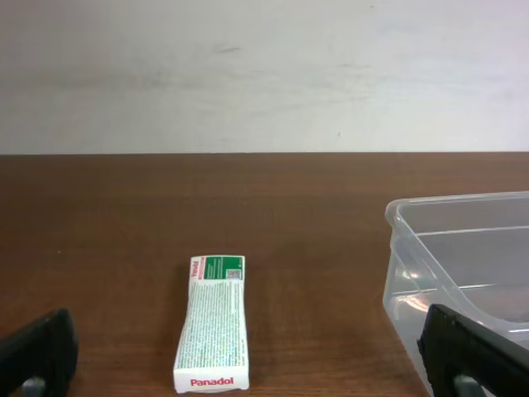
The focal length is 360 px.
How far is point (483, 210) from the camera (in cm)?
29.3
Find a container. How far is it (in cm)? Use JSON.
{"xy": [497, 254], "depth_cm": 32.2}
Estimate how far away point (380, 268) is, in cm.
36.4
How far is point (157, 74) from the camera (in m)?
0.558
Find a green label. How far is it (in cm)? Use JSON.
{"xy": [223, 266], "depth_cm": 32.2}
